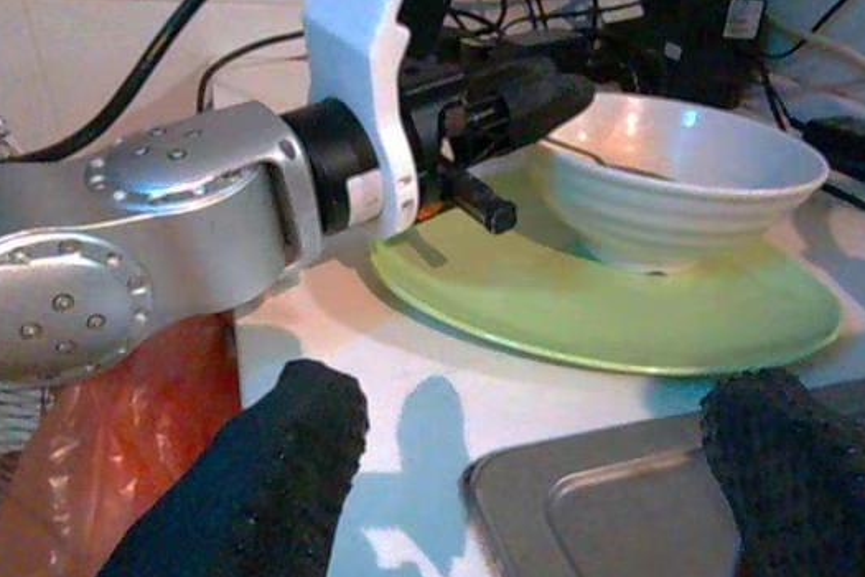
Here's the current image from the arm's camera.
With the camera held level facing south, which way from centre lies the white bowl at pixel 738,173, west or east? Answer: west
If a curtain were drawn across the photo starting from the left edge, would the white bowl at pixel 738,173 be hidden before the centre is? Answer: no
